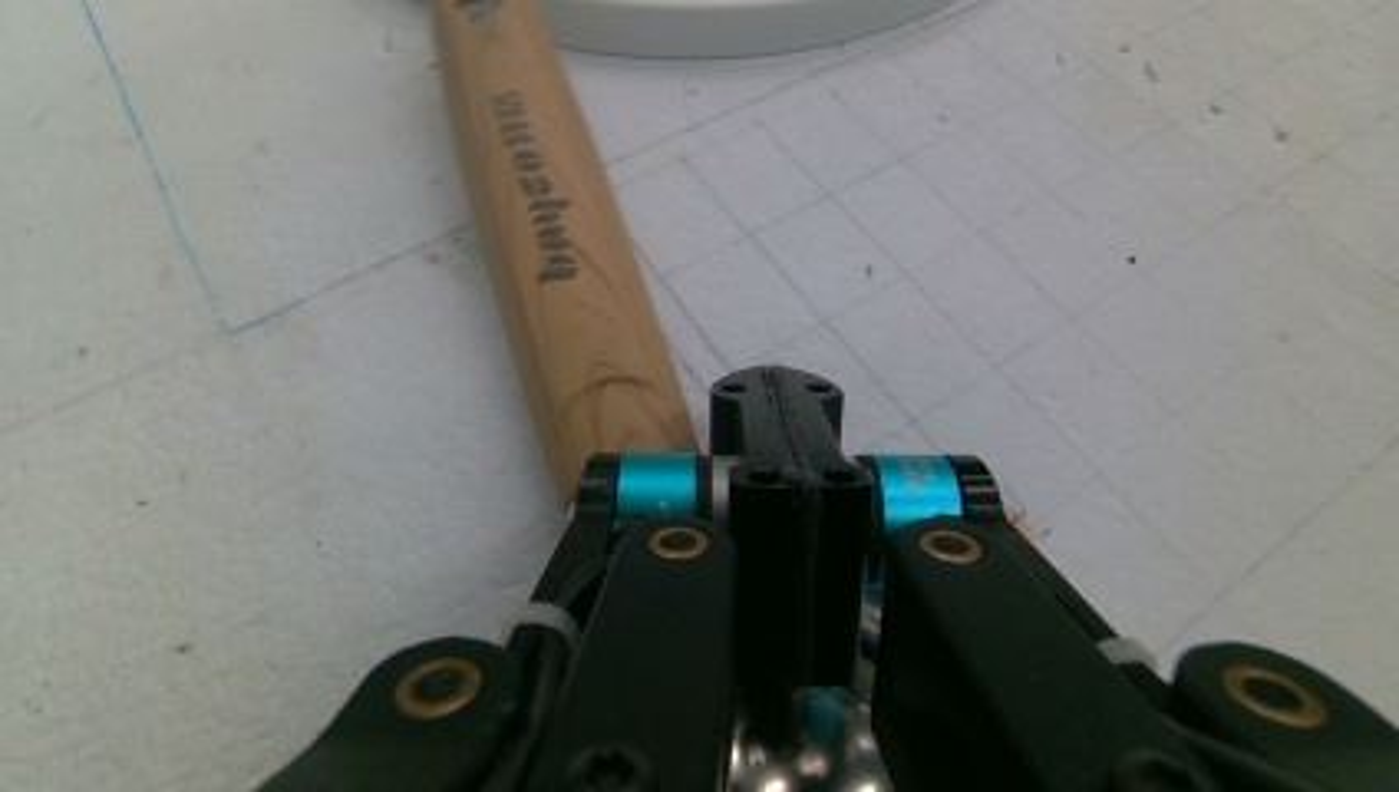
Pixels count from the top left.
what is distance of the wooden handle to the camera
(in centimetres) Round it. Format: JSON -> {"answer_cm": 11}
